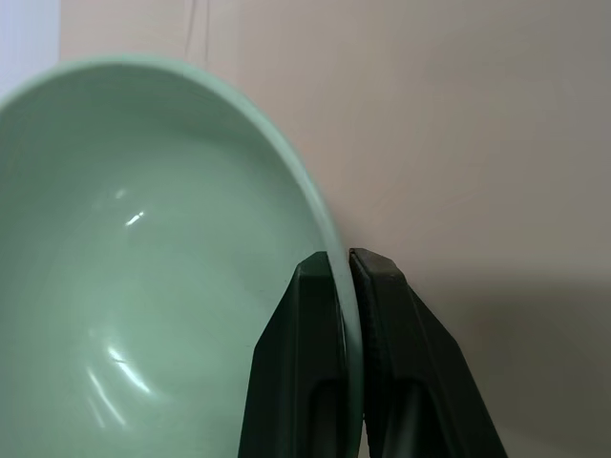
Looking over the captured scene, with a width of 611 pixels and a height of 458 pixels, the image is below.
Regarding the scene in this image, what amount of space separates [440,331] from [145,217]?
0.103 metres

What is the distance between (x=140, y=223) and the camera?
0.129 m

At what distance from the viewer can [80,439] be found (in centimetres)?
12.9

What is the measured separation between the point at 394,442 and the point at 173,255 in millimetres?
92

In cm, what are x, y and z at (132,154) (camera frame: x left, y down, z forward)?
(5.5, -2.4, 11.8)

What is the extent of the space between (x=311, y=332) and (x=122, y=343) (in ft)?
0.331

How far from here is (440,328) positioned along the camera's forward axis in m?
0.066

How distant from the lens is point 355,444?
66 millimetres

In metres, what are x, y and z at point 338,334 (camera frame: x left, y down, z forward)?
(-0.005, 0.017, 0.063)

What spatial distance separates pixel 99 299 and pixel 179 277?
34 millimetres

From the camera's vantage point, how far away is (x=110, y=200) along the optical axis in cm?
12.7

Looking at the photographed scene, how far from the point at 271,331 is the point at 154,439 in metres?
0.093

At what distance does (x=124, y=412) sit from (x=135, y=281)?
4.7 cm

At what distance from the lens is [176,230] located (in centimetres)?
12.5

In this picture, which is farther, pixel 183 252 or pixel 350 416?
pixel 183 252

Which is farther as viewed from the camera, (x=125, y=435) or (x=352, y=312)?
(x=125, y=435)

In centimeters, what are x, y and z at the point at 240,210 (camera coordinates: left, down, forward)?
(2.0, -0.6, 11.5)

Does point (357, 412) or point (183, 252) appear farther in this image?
point (183, 252)

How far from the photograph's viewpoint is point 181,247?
4.95 inches

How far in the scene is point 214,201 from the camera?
117 mm

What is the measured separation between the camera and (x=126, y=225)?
0.131m
